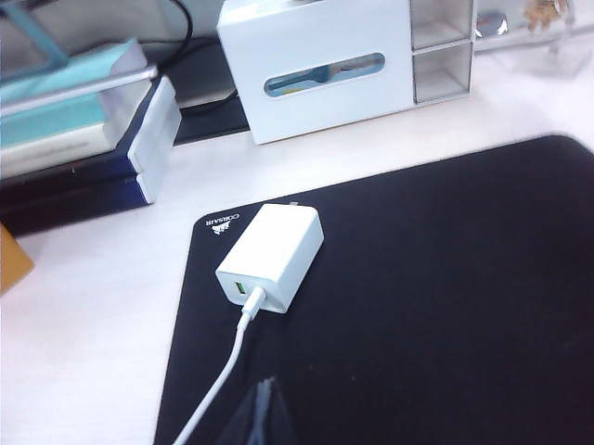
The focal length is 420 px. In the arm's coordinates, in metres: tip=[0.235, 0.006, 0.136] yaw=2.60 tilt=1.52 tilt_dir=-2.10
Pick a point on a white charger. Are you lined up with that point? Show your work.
White charger: at (271, 257)
Going straight down, the gripper lands: below the image
Offset right in the image ~ -0.033 m
Offset up in the image ~ 0.144 m
Image right, in the arm's axes = (cos(yaw), sin(yaw)) = (cos(2.60), sin(2.60)) = (-0.857, 0.516)
Image up, in the arm's axes = (-sin(yaw), cos(yaw)) = (-0.516, -0.857)
Move = offset right * image right + offset up * image up = -0.033 * (-0.857, 0.516) + 0.144 * (-0.516, -0.857) = (-0.046, -0.140) m
Target = tip + move = (0.235, 0.006) + (-0.046, -0.140) = (0.189, -0.134) m
Distance to move = sqrt((-0.046)**2 + (-0.140)**2) = 0.147 m
Lined up (within 0.02 m)? 0.147 >= 0.02, so no
